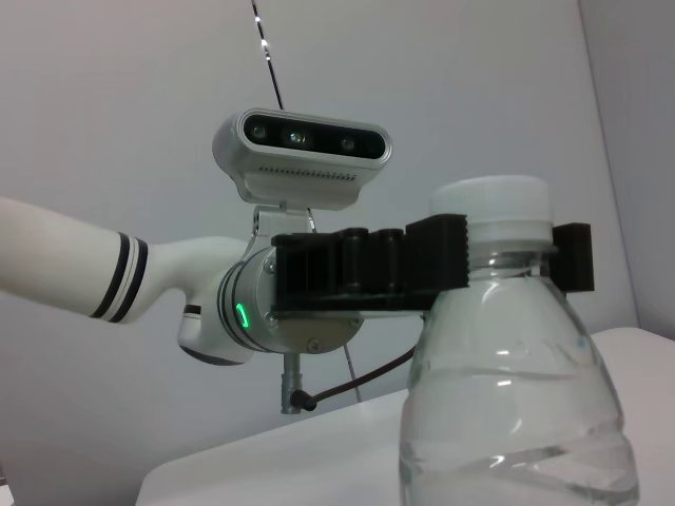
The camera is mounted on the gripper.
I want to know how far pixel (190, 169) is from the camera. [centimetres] approximately 70.8 centimeters
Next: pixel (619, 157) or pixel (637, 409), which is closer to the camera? pixel (637, 409)
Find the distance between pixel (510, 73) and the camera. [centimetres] approximately 74.7 centimeters
